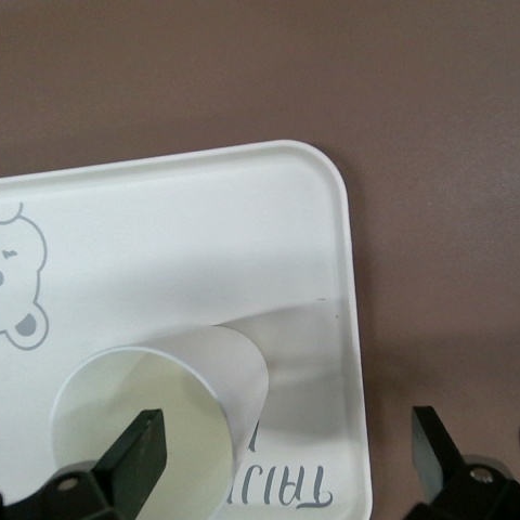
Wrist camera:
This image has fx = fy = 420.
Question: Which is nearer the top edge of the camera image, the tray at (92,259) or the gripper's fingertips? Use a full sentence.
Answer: The tray at (92,259) is nearer the top of the camera image than the gripper's fingertips.

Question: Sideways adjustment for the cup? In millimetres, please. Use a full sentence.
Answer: To line the gripper up with the cup, it needs to move 29mm left.

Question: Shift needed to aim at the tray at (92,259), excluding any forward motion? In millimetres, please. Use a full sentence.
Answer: The horizontal and vertical correction to target the tray is 121mm left and 51mm up.

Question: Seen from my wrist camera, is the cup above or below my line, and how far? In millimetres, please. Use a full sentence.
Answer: According to the wrist camera, the cup sits relative to the claw's center line at 19mm up.

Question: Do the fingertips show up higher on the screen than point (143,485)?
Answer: Yes.

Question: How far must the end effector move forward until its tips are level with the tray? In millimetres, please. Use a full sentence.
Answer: The axial distance from the jaws to the tray is 92mm.

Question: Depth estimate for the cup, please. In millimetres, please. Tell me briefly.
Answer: The cup appears at a camera distance of 153mm.

